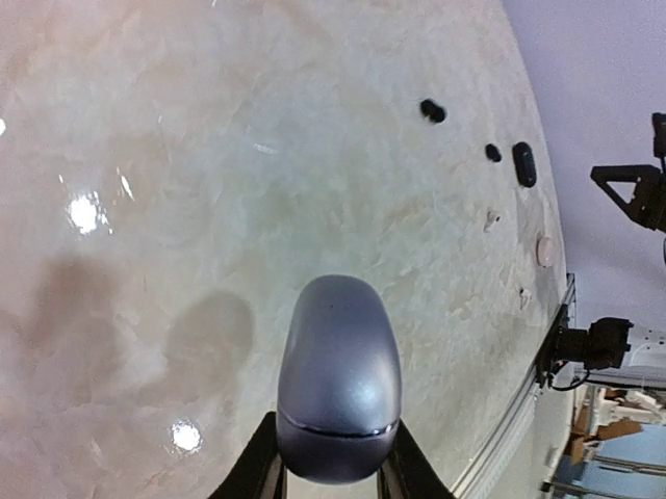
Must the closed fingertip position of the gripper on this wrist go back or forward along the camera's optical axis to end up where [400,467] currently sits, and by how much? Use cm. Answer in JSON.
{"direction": "back", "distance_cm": 2.7}

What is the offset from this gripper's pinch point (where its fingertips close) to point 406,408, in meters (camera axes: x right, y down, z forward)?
(0.065, 0.087, 0.184)

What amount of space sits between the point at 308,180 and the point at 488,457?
445 mm

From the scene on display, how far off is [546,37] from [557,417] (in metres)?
0.841

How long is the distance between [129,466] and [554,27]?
0.862 m

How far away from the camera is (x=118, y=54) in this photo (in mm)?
144

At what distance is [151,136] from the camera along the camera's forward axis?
0.159 m

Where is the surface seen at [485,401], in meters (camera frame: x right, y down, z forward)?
(0.190, 0.192, 0.376)

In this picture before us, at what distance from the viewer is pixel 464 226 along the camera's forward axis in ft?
1.120

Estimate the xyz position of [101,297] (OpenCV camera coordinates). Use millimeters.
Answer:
(-107, 25, 142)

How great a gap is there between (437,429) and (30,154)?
15.12 inches

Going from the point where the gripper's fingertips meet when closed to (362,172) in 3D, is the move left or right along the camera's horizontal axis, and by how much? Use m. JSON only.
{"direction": "right", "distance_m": 0.023}

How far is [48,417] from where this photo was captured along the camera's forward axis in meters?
0.118

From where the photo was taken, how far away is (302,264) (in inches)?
8.48

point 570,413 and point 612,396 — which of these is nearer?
point 570,413

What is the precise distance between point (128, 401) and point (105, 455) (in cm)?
3.4

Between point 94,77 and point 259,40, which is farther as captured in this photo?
point 259,40

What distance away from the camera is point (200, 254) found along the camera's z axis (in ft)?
0.575

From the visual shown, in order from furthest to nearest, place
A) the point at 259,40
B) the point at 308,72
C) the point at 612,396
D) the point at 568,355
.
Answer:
the point at 612,396, the point at 568,355, the point at 308,72, the point at 259,40

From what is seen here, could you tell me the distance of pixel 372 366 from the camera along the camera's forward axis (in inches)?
2.81

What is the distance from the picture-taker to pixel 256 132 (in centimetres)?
19.8

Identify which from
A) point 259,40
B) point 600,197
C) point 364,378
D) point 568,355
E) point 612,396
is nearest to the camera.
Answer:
point 364,378

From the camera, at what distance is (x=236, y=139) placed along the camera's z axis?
0.189 meters

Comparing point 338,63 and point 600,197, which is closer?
point 338,63

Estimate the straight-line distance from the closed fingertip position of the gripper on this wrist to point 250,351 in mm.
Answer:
108

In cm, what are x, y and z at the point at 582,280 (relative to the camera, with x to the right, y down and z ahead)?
(59.0, 8.3, 68.1)

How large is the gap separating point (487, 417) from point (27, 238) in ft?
1.579
